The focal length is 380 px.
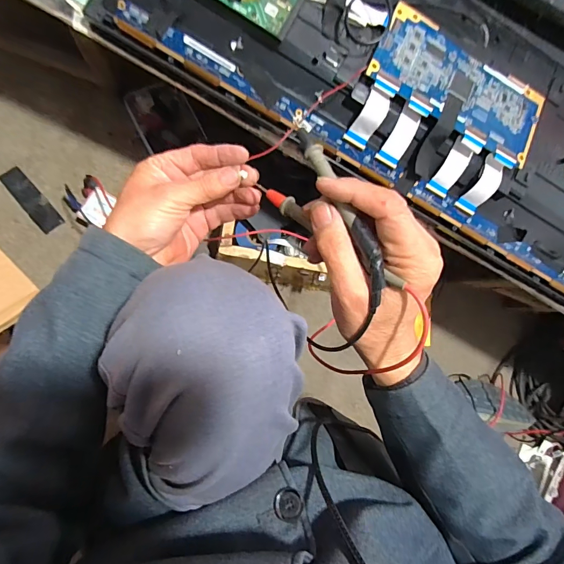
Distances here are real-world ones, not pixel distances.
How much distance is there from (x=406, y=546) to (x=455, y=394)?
0.376 feet

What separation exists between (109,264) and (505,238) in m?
0.42

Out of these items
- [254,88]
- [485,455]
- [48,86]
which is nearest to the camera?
[485,455]

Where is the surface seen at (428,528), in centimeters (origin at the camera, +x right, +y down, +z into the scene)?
(11.6, 19.5, 30.6)

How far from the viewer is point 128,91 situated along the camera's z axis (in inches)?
24.13

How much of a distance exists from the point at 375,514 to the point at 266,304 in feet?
0.58

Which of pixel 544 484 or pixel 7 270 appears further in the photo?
pixel 544 484

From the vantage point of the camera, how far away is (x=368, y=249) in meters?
0.24

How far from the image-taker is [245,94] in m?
0.39

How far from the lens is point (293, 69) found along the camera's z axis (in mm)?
385

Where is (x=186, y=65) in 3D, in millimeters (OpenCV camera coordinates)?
(-96, -217, 380)

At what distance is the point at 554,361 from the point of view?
2.531ft

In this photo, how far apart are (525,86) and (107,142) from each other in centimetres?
60.2

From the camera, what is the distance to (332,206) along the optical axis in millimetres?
252

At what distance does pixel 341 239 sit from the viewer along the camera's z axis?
0.806 ft

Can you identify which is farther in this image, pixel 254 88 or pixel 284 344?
pixel 254 88

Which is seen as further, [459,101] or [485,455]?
[459,101]

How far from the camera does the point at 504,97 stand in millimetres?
407

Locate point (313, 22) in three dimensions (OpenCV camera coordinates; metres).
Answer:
(0.032, -0.261, 0.377)

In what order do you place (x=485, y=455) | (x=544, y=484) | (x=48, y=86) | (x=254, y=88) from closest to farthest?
(x=485, y=455)
(x=254, y=88)
(x=48, y=86)
(x=544, y=484)

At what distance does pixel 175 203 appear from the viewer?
0.30 metres

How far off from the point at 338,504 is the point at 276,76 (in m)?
0.40
